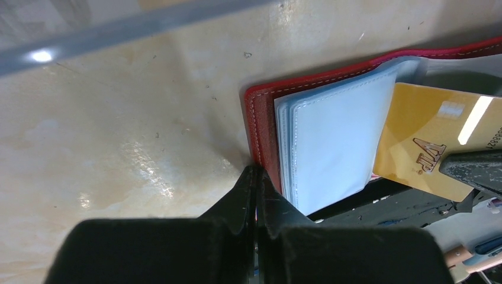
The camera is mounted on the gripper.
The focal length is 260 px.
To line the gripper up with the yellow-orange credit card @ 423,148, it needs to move 92 millimeters right.
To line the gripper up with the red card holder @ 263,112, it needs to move 4 millimeters right.
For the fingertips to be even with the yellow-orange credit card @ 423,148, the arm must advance 6 millimeters.
